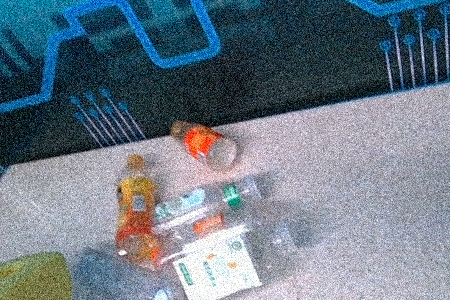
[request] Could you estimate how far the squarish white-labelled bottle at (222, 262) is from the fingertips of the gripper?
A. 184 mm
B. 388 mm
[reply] B
